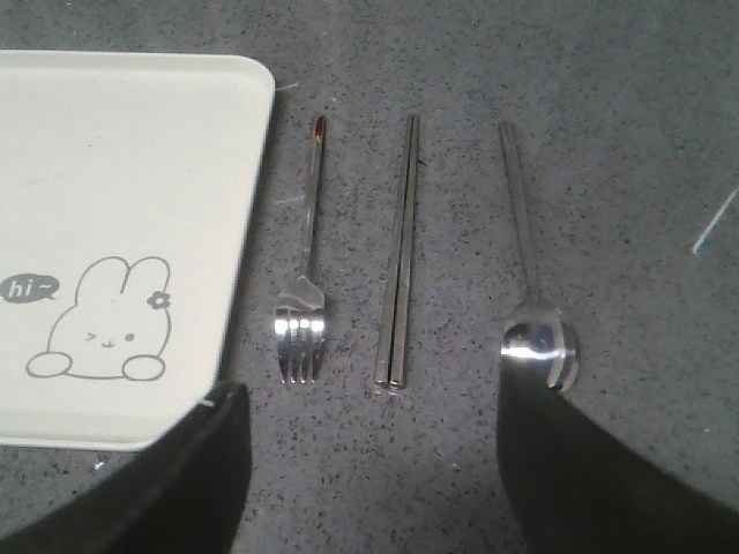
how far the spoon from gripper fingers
18.5 cm.
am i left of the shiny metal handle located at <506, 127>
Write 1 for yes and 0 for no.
1
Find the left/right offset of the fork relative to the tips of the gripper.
3.7 cm left.
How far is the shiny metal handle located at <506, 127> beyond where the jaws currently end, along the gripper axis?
27.4 cm.
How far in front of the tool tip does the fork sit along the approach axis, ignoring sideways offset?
16.9 cm.
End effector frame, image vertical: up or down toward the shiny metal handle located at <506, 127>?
Up.
